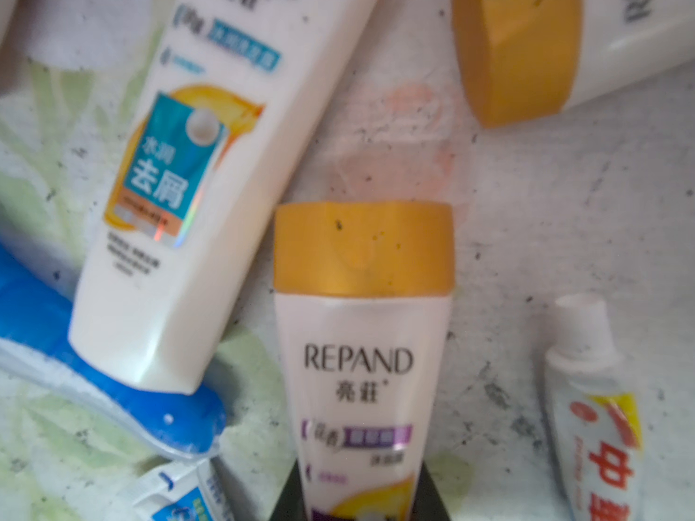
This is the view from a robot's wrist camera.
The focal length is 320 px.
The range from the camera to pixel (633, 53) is 6.7 centimeters.
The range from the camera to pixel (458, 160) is 9.1 centimeters.
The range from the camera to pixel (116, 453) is 10.4 centimeters.
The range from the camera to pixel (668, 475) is 9.4 centimeters.
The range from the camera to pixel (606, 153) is 8.9 centimeters.
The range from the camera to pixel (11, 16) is 9.6 centimeters.
